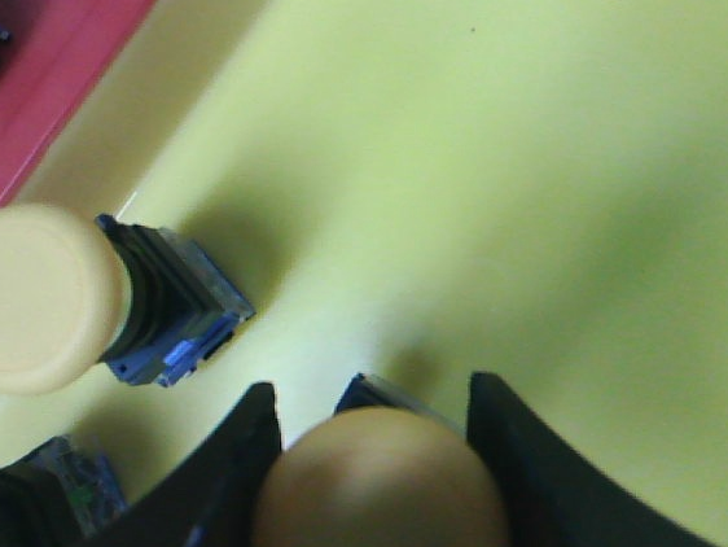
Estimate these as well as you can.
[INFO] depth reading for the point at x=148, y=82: 19.2 cm.
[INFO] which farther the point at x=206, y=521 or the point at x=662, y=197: The point at x=662, y=197.
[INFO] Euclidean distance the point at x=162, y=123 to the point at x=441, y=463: 15.4 cm.
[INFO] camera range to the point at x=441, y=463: 9.0 cm.
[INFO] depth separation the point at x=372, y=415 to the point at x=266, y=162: 10.5 cm.
